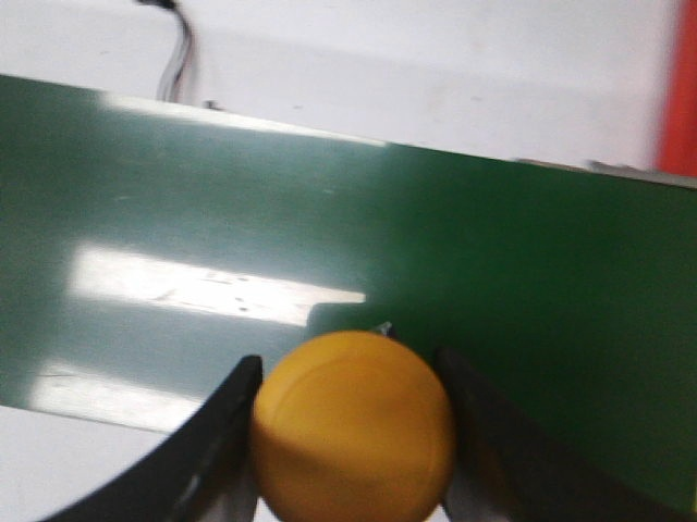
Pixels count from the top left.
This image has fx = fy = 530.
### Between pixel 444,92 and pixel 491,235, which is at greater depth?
Pixel 444,92

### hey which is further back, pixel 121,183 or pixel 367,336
Pixel 121,183

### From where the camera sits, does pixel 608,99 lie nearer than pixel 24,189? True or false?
False

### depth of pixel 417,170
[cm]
Approximately 24.7 centimetres

